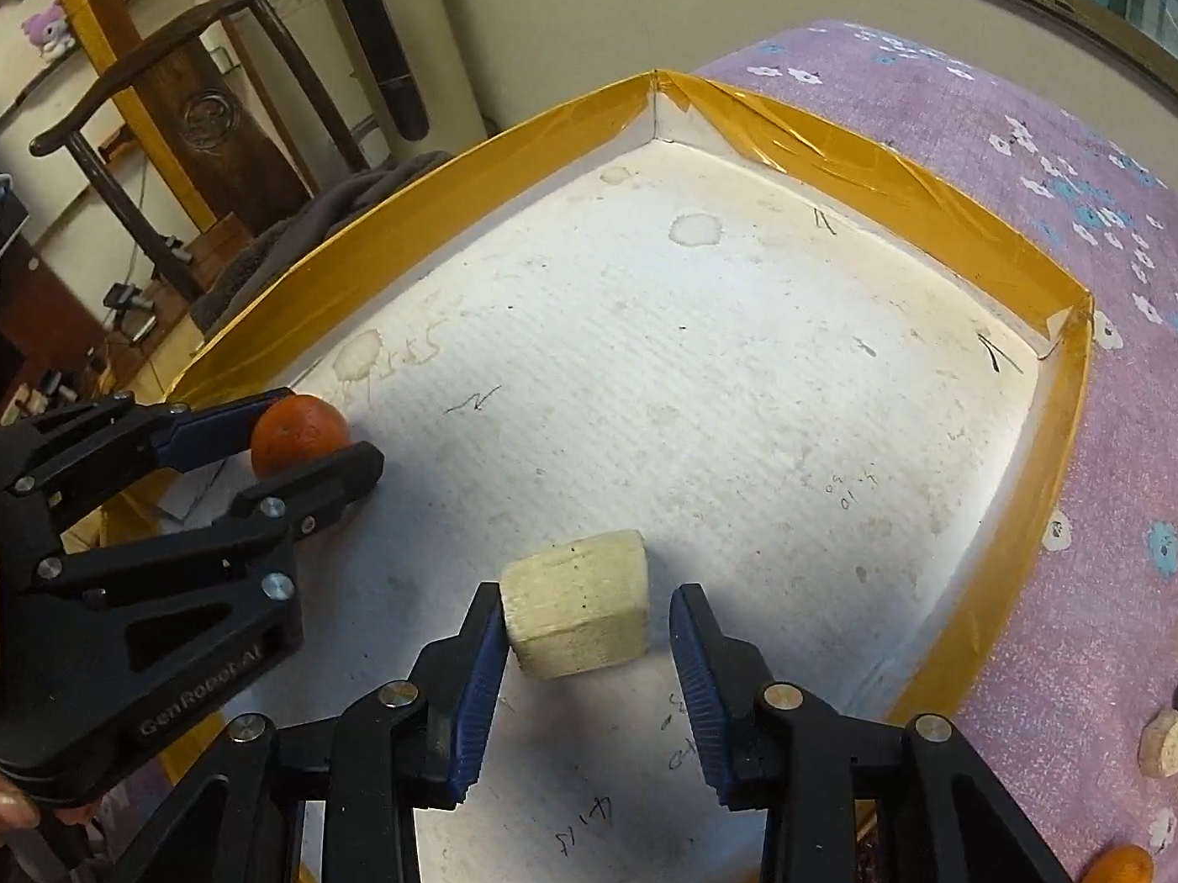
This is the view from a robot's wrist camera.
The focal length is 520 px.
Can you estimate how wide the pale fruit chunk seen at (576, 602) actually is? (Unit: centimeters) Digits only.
3.1

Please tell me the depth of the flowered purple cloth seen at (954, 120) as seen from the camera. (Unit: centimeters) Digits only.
23.6

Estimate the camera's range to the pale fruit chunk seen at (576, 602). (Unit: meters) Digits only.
0.106

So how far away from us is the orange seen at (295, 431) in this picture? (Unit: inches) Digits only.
5.5

